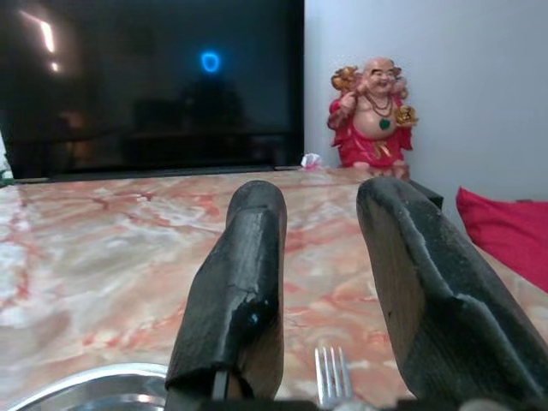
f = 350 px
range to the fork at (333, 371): 26.1cm
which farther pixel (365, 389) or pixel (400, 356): pixel (365, 389)
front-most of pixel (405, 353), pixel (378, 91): pixel (405, 353)
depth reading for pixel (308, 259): 43.2cm
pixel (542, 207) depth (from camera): 78.3cm
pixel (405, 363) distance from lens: 7.5cm
